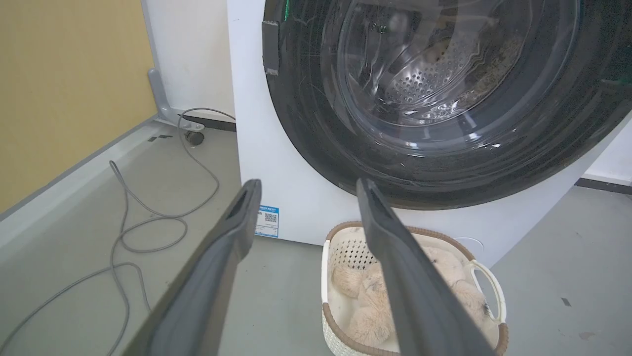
Okay, point (302, 46) versus point (451, 140): which one's closer to the camera?
point (302, 46)
Depth of point (50, 218) from the viewer? [centimetres] Round it. Number only.
64
What depth would a depth sensor at the camera report for point (378, 278)? [centimetres] Round it. Number only.
48
Find the depth of point (87, 122). [centimetres] Round it. Number only.
71
How far is point (384, 78) from point (378, 278)? [centimetres] Round it. Number only.
38
Can you tell how far point (384, 78) is from the camera? [centimetres] Round it. Number only.
41
